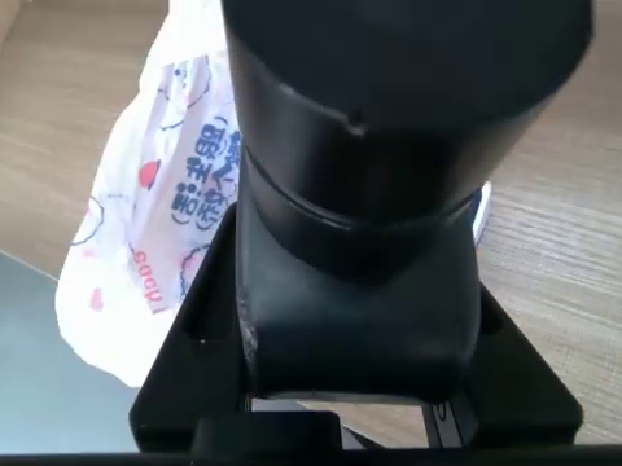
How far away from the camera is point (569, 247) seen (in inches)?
12.54

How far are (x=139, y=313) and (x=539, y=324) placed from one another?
12.43 inches

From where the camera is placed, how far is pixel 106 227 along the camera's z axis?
370 mm

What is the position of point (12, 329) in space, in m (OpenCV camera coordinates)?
(-1.015, 0.329, 1.365)

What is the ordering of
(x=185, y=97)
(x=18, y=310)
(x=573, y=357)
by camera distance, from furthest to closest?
(x=18, y=310) → (x=185, y=97) → (x=573, y=357)

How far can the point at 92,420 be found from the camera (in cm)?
117.1

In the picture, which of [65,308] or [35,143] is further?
[35,143]

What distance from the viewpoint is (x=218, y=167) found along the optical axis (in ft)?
1.362

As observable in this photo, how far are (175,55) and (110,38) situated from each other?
204 millimetres

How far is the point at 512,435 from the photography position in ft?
0.231

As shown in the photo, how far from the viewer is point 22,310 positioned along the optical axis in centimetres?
138.6

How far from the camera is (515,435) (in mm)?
70

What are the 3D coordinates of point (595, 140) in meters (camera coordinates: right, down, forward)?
(0.215, -0.071, 0.333)

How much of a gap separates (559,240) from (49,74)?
2.023ft

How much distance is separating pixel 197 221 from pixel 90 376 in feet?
3.626

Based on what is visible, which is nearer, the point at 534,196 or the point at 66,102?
the point at 534,196

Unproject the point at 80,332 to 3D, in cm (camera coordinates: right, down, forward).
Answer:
(-17.0, 7.3, 30.1)

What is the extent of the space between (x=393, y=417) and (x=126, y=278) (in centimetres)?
25.0

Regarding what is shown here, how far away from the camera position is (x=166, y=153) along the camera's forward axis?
1.337ft

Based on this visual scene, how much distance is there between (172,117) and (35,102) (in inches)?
10.64

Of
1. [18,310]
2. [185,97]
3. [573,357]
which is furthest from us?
[18,310]

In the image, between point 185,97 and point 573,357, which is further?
point 185,97

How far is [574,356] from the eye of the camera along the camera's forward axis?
30.1cm
